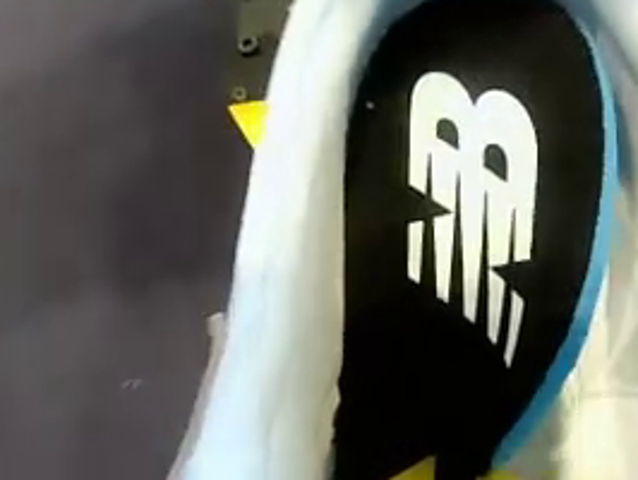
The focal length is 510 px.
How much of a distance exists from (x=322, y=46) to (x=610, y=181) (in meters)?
0.057

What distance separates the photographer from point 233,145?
176 mm

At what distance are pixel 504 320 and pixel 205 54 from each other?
0.158m

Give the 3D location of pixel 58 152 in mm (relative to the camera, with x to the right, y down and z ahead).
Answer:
(-115, -38, 197)

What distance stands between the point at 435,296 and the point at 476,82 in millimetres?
45

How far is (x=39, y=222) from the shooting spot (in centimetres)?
19.0

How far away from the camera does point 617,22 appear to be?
75mm

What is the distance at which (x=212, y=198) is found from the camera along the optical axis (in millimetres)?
172

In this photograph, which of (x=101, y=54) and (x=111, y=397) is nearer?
(x=111, y=397)

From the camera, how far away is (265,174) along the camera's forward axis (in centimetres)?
7.7

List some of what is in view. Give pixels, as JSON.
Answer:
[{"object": "black insole", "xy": [461, 236]}]

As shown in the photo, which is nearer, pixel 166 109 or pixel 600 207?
pixel 600 207

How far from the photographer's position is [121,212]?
18.0cm

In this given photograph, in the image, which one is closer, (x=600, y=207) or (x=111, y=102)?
(x=600, y=207)

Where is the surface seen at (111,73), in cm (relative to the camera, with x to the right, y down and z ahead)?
(-9.5, -7.2, 20.2)

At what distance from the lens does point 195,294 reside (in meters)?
0.164

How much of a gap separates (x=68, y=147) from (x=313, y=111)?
0.528 feet

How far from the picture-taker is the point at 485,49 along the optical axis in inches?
3.66
